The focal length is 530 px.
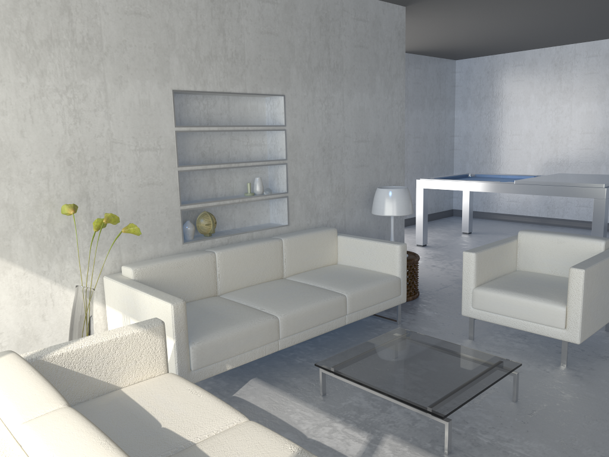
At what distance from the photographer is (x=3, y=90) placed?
2.66 m

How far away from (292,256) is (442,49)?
4.76 m

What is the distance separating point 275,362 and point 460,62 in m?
6.68

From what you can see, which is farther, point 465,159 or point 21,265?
point 465,159

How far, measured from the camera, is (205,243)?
3.58m

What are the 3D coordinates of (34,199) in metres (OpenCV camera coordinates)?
(-1.44, -0.16, 2.82)

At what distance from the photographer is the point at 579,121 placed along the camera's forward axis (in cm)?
718

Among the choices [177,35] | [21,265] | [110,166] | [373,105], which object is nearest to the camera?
[21,265]

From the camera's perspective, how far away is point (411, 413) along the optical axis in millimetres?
2600

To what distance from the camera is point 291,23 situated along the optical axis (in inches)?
153

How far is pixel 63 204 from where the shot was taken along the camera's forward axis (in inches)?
108

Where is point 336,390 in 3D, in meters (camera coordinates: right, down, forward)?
(0.17, 0.88, 2.86)

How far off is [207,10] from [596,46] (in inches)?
226

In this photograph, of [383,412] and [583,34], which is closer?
[383,412]

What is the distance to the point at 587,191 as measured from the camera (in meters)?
4.99

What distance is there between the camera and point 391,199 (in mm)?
4253

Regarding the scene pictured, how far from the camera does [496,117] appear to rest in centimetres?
802

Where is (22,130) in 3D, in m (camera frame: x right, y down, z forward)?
(-1.47, -0.51, 2.74)

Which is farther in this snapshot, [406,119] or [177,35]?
[406,119]

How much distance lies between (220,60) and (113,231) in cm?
133

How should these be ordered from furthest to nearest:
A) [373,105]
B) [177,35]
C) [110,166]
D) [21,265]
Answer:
[373,105]
[177,35]
[110,166]
[21,265]

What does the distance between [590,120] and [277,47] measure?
204 inches

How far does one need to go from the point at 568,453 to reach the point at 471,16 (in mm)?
4353
